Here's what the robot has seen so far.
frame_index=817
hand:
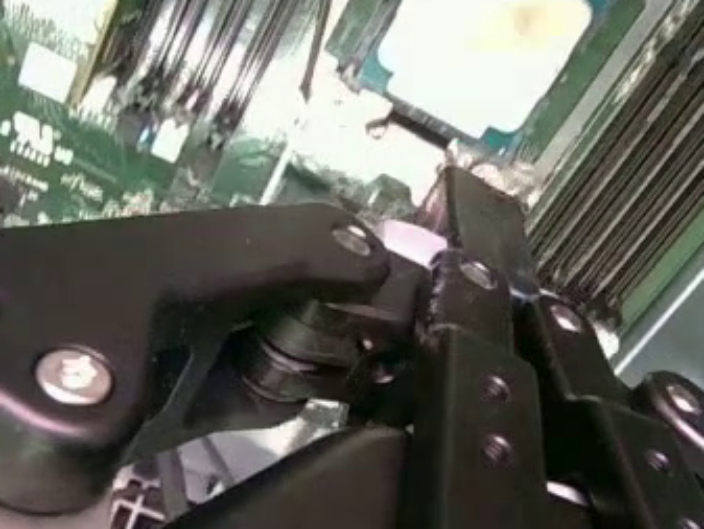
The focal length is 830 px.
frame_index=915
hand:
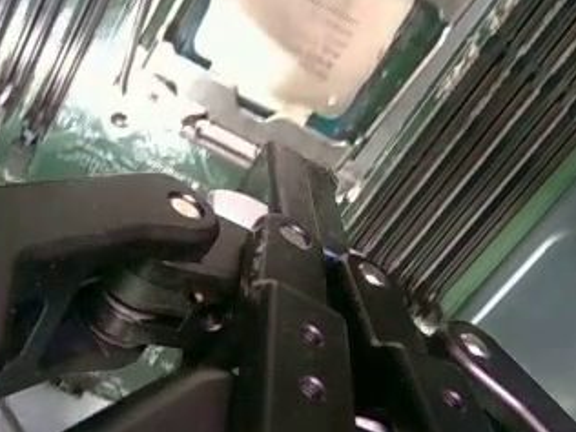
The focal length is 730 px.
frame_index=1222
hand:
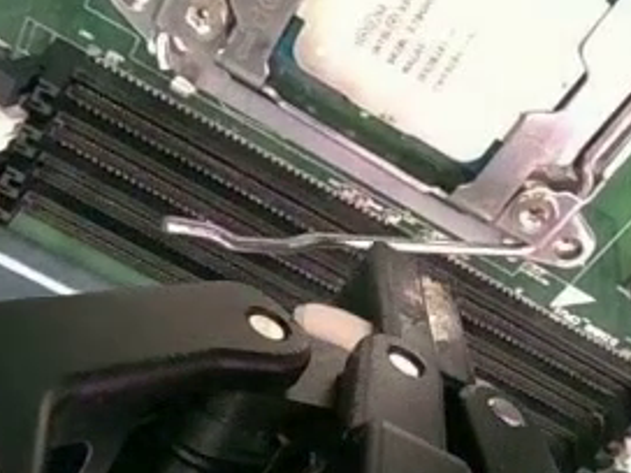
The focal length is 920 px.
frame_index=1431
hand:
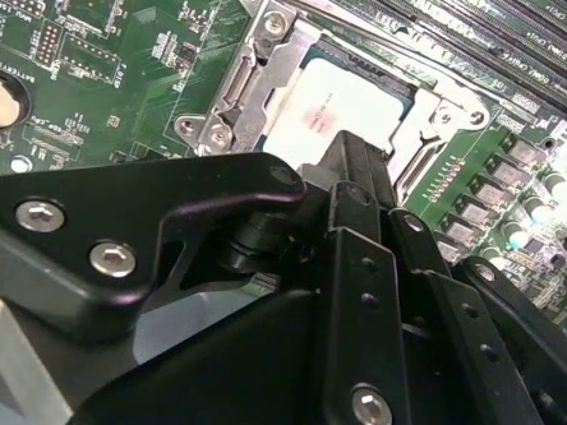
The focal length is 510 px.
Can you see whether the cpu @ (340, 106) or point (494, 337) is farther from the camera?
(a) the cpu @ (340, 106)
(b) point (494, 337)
a
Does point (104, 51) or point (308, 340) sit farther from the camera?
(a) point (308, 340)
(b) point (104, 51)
b
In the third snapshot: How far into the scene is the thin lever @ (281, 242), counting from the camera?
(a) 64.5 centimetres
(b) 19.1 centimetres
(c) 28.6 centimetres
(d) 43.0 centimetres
b
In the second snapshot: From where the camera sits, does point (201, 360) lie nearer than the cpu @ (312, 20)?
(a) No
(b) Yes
b
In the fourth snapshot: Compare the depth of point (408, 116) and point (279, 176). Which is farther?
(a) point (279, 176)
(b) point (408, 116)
b
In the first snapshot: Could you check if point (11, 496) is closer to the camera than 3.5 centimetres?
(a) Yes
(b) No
b
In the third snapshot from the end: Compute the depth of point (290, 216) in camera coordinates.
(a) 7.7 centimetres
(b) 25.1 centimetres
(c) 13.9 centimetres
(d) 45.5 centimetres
c
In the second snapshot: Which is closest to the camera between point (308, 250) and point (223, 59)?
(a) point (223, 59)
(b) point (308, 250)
b
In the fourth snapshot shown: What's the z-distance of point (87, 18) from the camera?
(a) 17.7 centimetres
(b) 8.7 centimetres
a
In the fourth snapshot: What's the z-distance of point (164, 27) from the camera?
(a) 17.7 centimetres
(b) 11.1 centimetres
a
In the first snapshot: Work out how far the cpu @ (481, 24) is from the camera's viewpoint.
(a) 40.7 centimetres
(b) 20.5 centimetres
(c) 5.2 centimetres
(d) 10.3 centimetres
b
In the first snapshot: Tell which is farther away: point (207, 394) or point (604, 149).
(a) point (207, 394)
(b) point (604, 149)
b
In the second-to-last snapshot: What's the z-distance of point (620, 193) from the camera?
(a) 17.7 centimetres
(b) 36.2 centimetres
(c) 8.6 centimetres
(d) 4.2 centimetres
a
